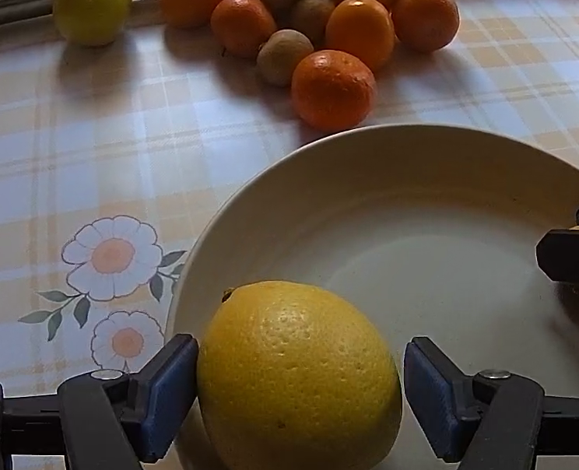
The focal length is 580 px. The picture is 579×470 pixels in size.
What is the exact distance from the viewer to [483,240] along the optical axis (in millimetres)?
227

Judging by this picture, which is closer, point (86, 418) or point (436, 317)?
point (86, 418)

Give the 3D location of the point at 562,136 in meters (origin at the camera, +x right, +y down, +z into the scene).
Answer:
(0.142, -0.050, 0.277)

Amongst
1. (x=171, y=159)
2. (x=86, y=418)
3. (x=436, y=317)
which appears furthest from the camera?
(x=171, y=159)

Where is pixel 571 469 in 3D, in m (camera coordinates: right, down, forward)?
(0.091, 0.077, 0.163)

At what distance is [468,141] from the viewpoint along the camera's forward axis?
0.231 m

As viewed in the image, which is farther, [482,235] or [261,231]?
[482,235]

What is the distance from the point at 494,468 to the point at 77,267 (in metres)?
0.180

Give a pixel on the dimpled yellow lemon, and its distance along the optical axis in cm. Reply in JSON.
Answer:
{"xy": [299, 388], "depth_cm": 12.3}

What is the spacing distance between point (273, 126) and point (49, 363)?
14.5 cm

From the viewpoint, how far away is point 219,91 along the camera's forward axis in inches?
11.01

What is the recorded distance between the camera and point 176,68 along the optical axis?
289mm

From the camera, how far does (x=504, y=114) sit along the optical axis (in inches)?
11.13

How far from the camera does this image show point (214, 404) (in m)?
0.129

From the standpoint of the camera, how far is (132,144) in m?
0.254

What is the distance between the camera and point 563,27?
0.342 metres

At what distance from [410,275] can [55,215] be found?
14.4cm

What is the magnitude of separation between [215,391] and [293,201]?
10.1cm
